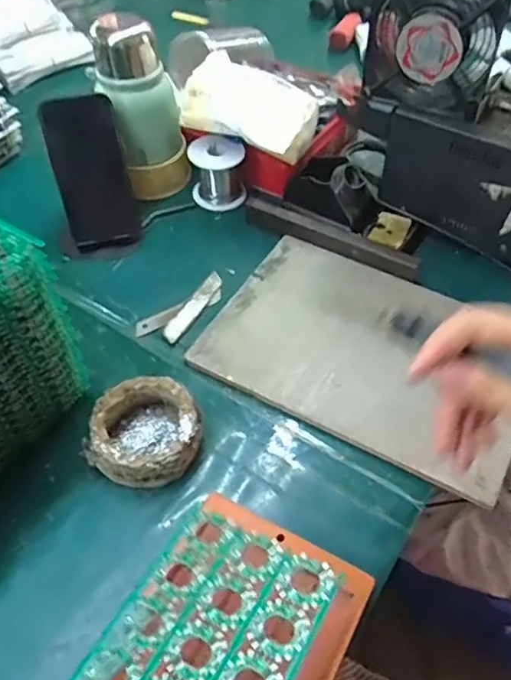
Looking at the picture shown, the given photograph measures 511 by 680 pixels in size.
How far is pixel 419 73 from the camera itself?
53.2 cm

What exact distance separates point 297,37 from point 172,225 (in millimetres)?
708

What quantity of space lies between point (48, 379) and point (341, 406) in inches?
9.75

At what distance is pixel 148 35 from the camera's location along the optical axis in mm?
587

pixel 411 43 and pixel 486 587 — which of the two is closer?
pixel 411 43

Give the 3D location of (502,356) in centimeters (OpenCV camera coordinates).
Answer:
(12.1, 0.8, 26.9)

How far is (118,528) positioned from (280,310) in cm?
25.0

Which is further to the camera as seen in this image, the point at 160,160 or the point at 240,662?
the point at 160,160

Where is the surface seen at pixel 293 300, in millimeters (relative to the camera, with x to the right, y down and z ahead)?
(40, -40, 576)

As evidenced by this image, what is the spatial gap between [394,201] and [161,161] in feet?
0.90

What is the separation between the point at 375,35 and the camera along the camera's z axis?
534 millimetres

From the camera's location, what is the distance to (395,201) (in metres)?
0.64

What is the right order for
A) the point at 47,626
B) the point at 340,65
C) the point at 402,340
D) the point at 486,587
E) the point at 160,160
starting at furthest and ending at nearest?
the point at 340,65
the point at 486,587
the point at 160,160
the point at 47,626
the point at 402,340

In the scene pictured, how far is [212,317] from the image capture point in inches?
22.66

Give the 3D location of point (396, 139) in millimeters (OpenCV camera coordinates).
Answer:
(149, -211, 591)

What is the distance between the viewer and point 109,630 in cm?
36.7

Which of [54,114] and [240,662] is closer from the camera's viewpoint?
[240,662]

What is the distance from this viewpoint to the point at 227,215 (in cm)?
68.1

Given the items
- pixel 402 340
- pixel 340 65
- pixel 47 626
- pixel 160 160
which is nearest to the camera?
pixel 402 340

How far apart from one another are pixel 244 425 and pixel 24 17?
72.1cm

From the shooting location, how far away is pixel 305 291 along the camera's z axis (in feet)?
1.92

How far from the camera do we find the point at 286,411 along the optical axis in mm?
504

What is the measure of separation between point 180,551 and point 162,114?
465mm
